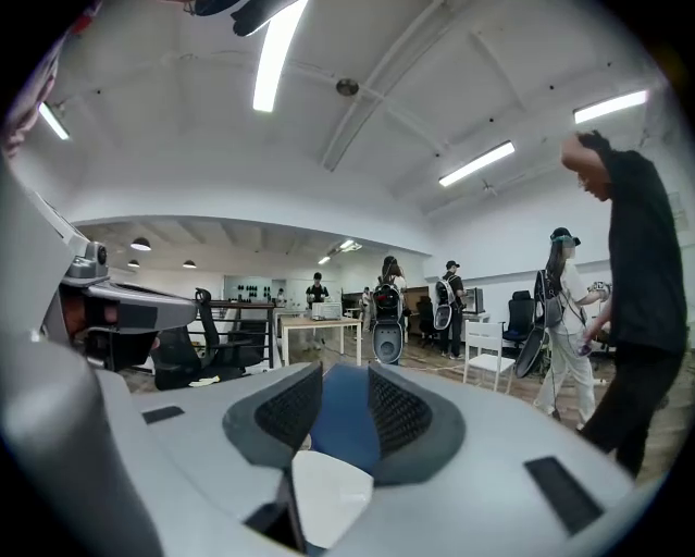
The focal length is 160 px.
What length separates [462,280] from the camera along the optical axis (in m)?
3.015

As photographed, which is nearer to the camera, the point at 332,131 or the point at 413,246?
the point at 332,131

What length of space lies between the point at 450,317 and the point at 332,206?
2627mm

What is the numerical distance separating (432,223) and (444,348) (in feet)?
9.217

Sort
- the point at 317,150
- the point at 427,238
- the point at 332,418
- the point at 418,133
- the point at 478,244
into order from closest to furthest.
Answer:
1. the point at 332,418
2. the point at 418,133
3. the point at 317,150
4. the point at 478,244
5. the point at 427,238

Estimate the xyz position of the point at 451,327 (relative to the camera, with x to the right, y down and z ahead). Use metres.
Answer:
(1.764, 0.834, 2.440)

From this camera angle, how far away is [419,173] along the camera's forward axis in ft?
8.413

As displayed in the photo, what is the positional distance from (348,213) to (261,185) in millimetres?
1393

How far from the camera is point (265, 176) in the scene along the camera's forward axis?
204.8 centimetres

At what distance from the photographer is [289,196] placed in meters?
2.184

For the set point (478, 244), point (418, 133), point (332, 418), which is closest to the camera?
point (332, 418)

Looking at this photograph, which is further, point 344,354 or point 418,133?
point 344,354

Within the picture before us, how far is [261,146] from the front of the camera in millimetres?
2011

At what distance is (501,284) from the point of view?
7.705 ft

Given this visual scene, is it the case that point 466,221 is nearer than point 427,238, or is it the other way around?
point 466,221

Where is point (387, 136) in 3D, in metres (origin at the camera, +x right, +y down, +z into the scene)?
(0.578, -2.058, 1.916)

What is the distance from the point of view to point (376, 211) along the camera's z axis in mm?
2861

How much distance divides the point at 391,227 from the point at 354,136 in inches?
65.59

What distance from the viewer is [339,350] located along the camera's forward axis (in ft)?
10.040

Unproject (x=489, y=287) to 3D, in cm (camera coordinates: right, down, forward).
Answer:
(271.6, 16.8, 255.3)

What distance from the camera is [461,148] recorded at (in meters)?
1.813

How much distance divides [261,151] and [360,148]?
5.073 feet

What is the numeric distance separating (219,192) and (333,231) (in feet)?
5.668
